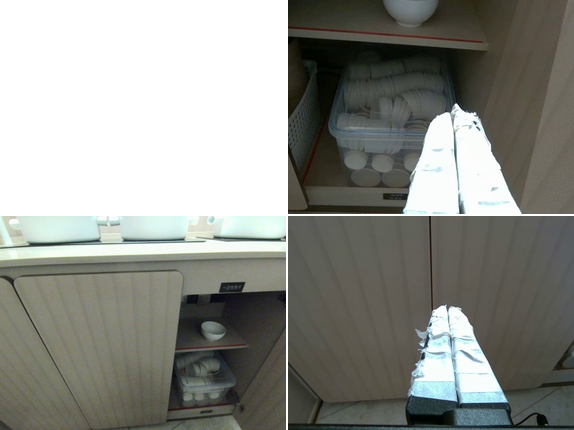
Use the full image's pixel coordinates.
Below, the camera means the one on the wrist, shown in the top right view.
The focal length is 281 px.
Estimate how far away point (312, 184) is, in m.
0.781
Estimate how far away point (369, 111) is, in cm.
72.1
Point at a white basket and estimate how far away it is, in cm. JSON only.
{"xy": [303, 121], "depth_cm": 75.2}
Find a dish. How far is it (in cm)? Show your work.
Position in the image: (409, 2)
Opposite edges: (383, 4), (438, 4)
Apparent span = 438 - 383 = 55 px
Actual span ≈ 10.4 cm
Depth = focal length × actual span / apparent span = 281 × 10.4 / 55 = 53.1 cm
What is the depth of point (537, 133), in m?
0.368
